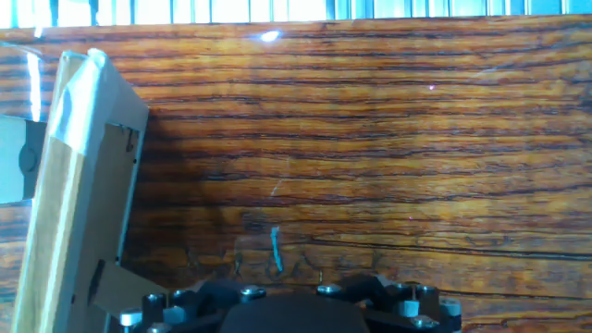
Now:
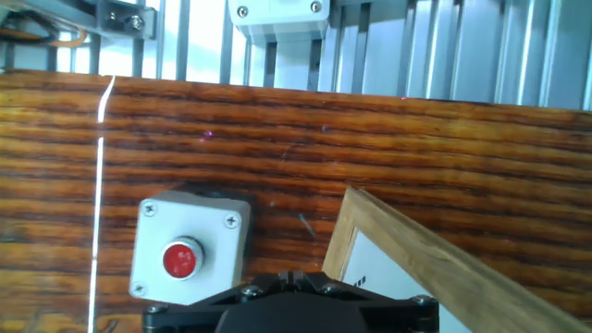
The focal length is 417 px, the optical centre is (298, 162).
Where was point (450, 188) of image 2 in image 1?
[226, 99]
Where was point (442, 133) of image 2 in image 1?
[212, 52]
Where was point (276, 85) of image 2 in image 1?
[60, 24]
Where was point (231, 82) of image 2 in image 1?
[21, 26]
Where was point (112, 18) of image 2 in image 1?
out of view
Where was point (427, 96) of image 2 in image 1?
[196, 20]
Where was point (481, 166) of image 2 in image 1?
[250, 78]
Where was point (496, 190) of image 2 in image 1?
[266, 96]
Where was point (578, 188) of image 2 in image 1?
[336, 87]
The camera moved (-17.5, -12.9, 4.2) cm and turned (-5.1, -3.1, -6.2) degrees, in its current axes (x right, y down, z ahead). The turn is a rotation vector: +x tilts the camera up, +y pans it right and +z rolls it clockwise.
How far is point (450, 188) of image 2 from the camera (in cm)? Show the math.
In image 1: (226, 99)
Lens distortion: small
With the camera's turn undone = (226, 99) rotated by (5.1, 3.1, 6.2) degrees = (257, 55)
Disparity in x = 257 - 450 = -193 px
Pixels from centre = 257 - 298 = -41 px
Depth = (focal length * move right - pixels from centre * move ahead) / disparity = (417 * (-17.5) - (-41) * 4.2) / (-193) = (-7297.5 - (-172.2)) / (-193) = -7125.3 / (-193) = 36.9 cm
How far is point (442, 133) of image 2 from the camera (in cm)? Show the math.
In image 1: (212, 52)
Lens distortion: small
With the camera's turn undone = (212, 52) rotated by (5.1, 3.1, 6.2) degrees = (248, 5)
Disparity in x = 248 - 442 = -194 px
Pixels from centre = 248 - 298 = -50 px
Depth = (focal length * move right - pixels from centre * move ahead) / disparity = (417 * (-17.5) - (-50) * 4.2) / (-194) = (-7297.5 - (-210)) / (-194) = -7087.5 / (-194) = 36.5 cm
